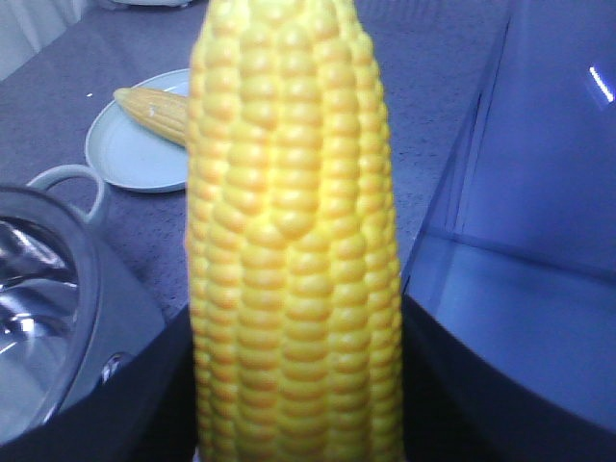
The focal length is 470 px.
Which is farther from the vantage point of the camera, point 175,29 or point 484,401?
point 175,29

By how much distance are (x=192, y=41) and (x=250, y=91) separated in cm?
66.0

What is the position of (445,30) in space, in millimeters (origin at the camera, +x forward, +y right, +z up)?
(637, 204, 246)

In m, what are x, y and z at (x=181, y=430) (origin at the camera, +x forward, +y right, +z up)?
(0.070, -0.016, -0.032)

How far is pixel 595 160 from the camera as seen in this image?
34.80 inches

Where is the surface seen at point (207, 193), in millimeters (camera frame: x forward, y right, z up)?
(91, -17, 4)

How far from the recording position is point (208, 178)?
0.298 ft

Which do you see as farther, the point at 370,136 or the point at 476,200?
the point at 476,200

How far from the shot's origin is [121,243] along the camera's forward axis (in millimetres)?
456

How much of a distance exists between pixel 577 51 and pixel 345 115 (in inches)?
33.99

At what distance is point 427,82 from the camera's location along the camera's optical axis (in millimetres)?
569

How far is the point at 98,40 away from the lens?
73.2 centimetres

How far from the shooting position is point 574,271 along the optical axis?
3.808 ft

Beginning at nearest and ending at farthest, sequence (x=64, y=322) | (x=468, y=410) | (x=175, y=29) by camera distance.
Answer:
(x=468, y=410)
(x=64, y=322)
(x=175, y=29)

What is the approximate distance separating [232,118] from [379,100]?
0.030 metres

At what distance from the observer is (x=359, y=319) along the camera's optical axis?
0.293 ft

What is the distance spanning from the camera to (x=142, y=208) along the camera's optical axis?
48.3 cm

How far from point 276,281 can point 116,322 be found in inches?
8.49

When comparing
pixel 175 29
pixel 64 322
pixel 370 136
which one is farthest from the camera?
pixel 175 29

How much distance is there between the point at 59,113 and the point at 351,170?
0.631 m

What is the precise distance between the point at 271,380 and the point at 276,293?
0.054 ft

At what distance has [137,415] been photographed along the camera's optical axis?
7.1cm

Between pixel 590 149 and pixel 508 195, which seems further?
pixel 508 195
